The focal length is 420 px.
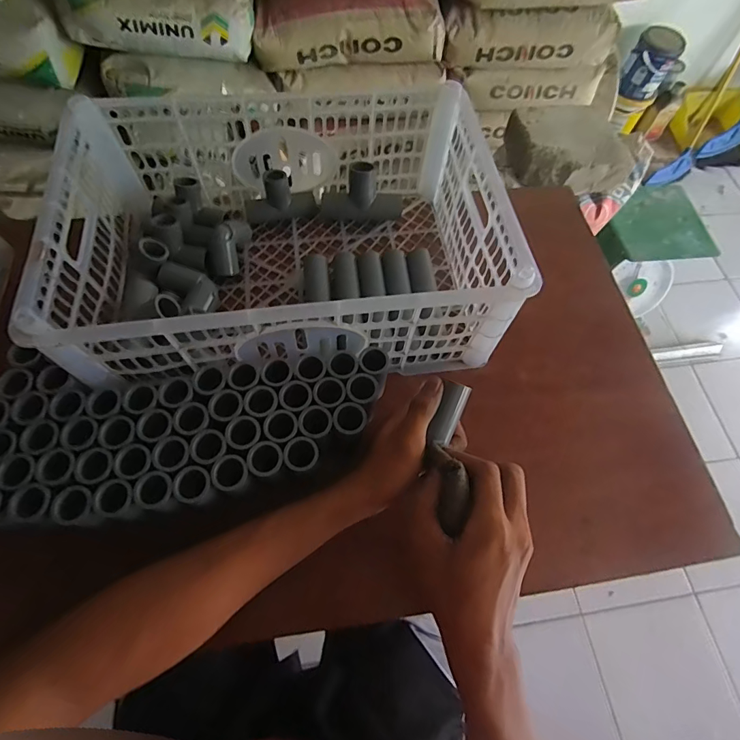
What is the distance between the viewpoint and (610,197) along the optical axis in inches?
35.55

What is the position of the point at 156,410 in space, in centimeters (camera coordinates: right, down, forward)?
(-17.8, 3.4, 34.7)

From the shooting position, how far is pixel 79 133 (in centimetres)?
39.2

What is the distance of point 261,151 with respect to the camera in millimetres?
474

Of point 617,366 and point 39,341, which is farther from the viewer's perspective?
point 617,366

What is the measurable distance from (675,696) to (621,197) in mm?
1117

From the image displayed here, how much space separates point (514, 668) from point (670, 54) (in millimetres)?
2033

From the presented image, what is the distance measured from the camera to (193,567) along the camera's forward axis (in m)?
0.312

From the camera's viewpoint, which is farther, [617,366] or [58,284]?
[617,366]

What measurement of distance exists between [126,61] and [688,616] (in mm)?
1751

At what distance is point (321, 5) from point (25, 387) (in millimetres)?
946

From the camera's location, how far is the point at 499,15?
3.048ft

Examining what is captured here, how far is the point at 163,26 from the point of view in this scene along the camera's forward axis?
776mm

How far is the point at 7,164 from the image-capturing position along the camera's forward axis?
31.29 inches

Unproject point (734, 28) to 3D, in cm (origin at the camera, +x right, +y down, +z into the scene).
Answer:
(141.4, -132.7, 159.4)

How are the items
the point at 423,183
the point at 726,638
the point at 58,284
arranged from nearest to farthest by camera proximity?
the point at 58,284 → the point at 423,183 → the point at 726,638

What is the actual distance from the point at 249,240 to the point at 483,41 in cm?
82.4

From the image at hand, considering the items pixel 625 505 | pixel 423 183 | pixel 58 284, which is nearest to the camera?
pixel 58 284

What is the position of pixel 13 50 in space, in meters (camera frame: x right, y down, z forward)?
(-0.667, -0.597, 0.768)

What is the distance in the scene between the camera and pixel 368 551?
1.206 ft

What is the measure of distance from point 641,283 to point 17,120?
150.6cm

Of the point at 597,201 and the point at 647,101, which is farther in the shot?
the point at 647,101

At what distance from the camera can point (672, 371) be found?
1274mm
